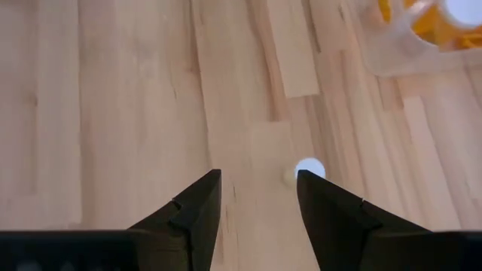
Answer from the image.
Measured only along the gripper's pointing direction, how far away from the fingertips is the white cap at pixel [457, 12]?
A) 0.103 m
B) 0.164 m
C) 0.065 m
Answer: B
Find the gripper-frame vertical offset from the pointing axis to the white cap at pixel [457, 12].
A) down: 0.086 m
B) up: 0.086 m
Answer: B
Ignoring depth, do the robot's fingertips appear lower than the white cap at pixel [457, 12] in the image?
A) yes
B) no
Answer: A
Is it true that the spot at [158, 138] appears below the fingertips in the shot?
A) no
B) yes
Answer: A
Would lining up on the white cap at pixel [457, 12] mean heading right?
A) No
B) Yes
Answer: B
